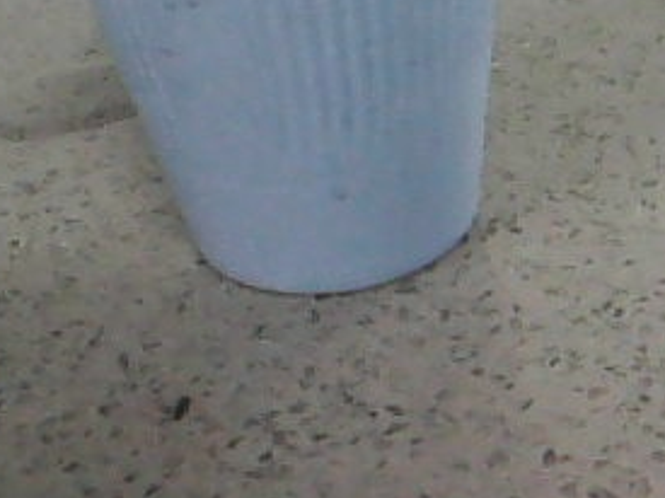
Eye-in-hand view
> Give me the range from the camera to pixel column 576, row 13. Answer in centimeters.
Roughly 30.2 centimeters.
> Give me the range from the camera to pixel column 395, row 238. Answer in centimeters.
Roughly 20.9 centimeters.
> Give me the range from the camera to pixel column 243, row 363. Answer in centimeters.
Roughly 20.3 centimeters.
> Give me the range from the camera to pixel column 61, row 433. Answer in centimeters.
Roughly 19.5 centimeters.
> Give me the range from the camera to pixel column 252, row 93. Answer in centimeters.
Roughly 18.7 centimeters.
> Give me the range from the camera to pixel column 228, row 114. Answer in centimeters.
Roughly 19.1 centimeters.
